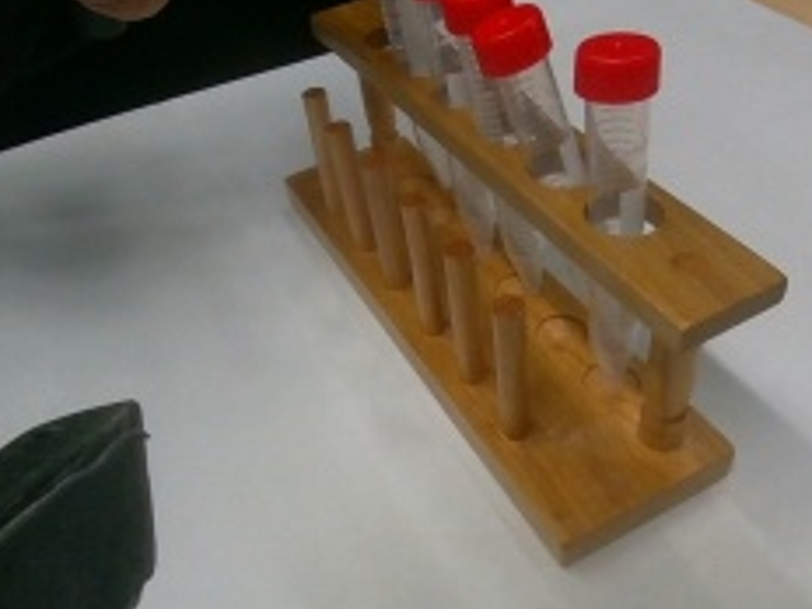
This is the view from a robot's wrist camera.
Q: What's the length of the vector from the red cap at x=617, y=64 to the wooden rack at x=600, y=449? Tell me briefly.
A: Roughly 4.7 inches.
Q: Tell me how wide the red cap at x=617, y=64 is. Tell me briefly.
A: Something like 0.8 inches.
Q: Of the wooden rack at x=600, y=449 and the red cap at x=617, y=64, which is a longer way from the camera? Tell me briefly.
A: The wooden rack.
